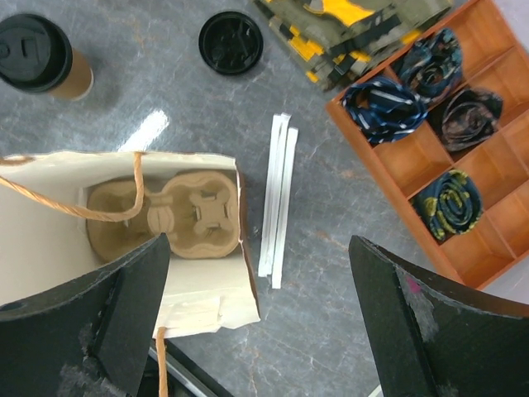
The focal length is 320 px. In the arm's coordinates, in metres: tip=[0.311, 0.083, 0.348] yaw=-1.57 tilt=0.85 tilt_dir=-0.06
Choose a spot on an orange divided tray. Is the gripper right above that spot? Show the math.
Orange divided tray: at (405, 165)
Going straight down, the gripper lands at: (244, 209)
Gap right in the picture ~ 0.243 m
Gap up in the picture ~ 0.065 m
Picture right, in the arm's axes = (cos(yaw), sin(yaw)) = (cos(-1.57), sin(-1.57)) = (0.001, -1.000)
Picture up, in the arm's axes = (-sin(yaw), cos(yaw)) = (1.000, 0.001)
Move = gap right * picture right + gap up * picture up = 0.243 * (0.001, -1.000) + 0.065 * (1.000, 0.001) = (0.065, -0.243) m
New position = tip + move = (0.311, 0.083) + (0.065, -0.243) = (0.376, -0.160) m
Length of the move = sqrt(0.065**2 + (-0.243)**2) = 0.252 m
Lined up (within 0.02 m)? 0.252 >= 0.02, so no
